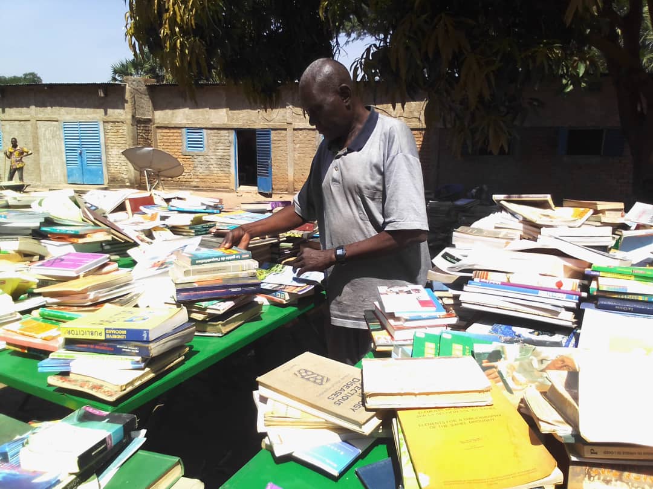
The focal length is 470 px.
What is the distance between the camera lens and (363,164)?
78.6 inches

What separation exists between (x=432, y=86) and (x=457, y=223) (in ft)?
6.64

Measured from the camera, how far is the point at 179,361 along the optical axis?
1.72m

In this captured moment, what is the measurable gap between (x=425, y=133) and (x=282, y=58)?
688cm

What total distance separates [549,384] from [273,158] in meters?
12.7

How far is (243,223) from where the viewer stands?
10.1 feet

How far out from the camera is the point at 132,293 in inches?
83.4

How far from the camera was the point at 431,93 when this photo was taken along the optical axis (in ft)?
11.2

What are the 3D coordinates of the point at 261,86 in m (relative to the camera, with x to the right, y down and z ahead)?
(-0.60, -1.47, 4.39)

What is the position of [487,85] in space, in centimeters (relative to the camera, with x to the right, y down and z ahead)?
(100, -99, 296)

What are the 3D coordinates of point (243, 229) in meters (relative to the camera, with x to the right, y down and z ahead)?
(-0.44, -0.08, 2.52)

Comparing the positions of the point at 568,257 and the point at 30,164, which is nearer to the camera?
the point at 568,257

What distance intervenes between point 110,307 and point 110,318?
199mm

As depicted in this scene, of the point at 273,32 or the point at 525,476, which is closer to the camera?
the point at 525,476

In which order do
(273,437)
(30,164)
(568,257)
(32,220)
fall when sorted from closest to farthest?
(273,437) < (568,257) < (32,220) < (30,164)

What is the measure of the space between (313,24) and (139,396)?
146 inches

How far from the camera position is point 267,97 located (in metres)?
4.55

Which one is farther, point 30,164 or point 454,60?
point 30,164

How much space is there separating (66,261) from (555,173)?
9.26 metres

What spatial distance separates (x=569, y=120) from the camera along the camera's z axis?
8.02 m

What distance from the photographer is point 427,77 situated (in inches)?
136

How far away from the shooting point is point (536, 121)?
27.5 ft

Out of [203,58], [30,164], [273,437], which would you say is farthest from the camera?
[30,164]
